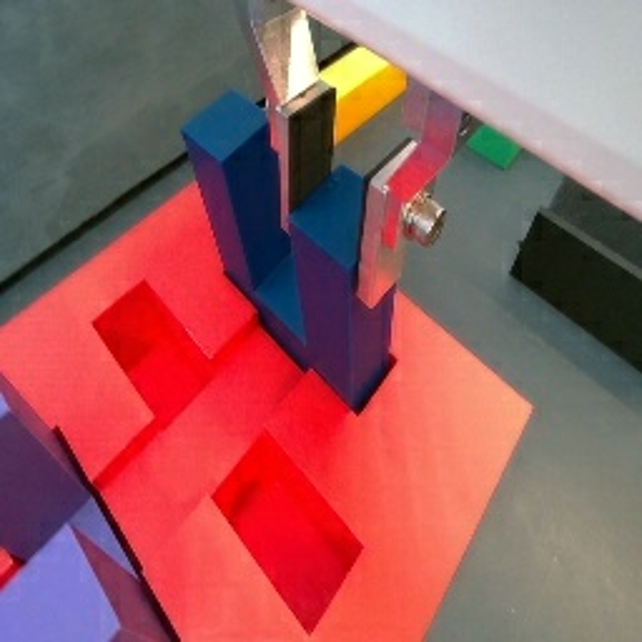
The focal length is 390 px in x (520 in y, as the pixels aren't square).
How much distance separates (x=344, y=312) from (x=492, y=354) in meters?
0.17

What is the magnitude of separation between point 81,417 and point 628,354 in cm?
34.2

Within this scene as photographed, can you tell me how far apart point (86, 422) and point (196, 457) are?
0.177 ft

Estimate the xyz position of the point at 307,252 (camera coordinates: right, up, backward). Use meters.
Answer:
(-0.002, 0.020, -0.149)

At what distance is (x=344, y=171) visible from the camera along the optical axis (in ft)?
0.52

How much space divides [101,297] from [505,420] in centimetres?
22.2

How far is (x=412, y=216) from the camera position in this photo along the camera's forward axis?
11.3 centimetres

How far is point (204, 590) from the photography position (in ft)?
0.51

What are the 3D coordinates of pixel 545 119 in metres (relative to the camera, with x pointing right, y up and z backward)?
(0.036, 0.024, -0.061)

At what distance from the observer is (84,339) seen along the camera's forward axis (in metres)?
0.21

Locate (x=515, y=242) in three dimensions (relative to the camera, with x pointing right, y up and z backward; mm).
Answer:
(169, 52, -328)

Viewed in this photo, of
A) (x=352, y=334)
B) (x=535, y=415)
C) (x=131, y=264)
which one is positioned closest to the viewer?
(x=352, y=334)

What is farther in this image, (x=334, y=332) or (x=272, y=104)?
(x=334, y=332)

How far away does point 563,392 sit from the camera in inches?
10.29

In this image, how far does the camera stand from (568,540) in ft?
0.71

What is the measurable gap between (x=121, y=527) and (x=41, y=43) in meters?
0.29

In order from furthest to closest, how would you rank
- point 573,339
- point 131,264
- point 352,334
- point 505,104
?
point 573,339
point 131,264
point 352,334
point 505,104

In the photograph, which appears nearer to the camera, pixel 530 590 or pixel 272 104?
pixel 272 104

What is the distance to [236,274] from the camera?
0.729 feet

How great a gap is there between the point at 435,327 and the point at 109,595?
174mm

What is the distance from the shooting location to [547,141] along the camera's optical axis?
0.203 ft

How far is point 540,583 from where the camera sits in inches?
8.17

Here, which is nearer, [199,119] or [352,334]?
[352,334]
